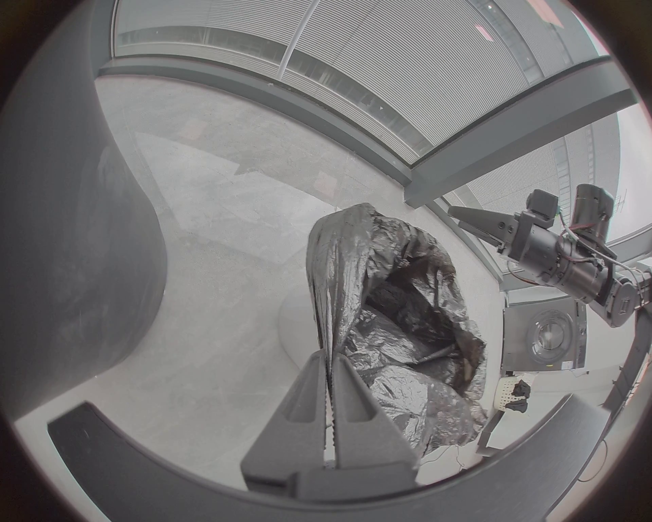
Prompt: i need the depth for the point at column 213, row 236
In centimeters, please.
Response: 29.1 centimeters.

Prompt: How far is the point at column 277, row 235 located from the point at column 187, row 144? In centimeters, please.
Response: 30.4 centimeters.

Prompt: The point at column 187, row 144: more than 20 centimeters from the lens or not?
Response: Yes.

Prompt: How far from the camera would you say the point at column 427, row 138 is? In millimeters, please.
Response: 507 millimeters.

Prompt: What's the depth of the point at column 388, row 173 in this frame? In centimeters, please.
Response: 59.3 centimeters.

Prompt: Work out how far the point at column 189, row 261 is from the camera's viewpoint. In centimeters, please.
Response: 26.3 centimeters.

